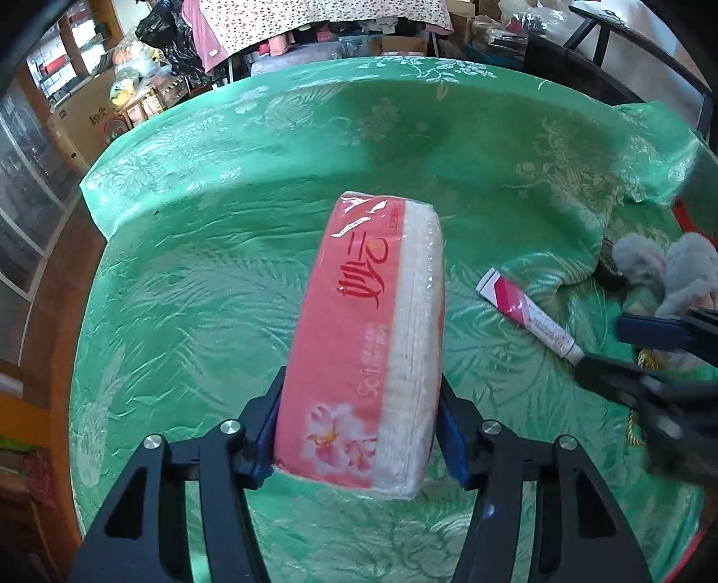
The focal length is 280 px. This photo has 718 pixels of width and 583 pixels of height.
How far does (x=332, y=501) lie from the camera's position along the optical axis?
0.133 meters

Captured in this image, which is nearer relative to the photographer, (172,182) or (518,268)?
(518,268)

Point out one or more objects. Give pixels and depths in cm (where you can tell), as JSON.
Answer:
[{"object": "yellow cord", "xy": [633, 427]}, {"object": "shiny green patterned cloth", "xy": [215, 279], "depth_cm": 21.5}, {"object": "grey fluffy plush toy", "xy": [673, 279]}, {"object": "white cap", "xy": [575, 355], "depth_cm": 14.9}]

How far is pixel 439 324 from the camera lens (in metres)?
0.093

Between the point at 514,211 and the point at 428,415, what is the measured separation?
0.218 meters

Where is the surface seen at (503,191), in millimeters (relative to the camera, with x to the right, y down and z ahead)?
(142, -108, 229)

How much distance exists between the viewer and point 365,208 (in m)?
0.119

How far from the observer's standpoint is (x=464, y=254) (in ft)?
0.675

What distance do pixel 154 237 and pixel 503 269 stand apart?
0.363 meters

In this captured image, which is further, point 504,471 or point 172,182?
point 172,182

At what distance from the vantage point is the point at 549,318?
0.161 m

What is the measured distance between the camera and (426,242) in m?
0.106

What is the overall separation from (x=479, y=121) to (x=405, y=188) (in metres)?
0.111

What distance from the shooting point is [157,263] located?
0.237m

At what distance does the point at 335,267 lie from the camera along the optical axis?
0.104m

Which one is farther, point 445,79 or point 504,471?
point 445,79

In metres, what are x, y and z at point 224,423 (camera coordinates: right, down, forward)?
(-0.042, 0.038, 0.074)

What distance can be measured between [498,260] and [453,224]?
0.163ft
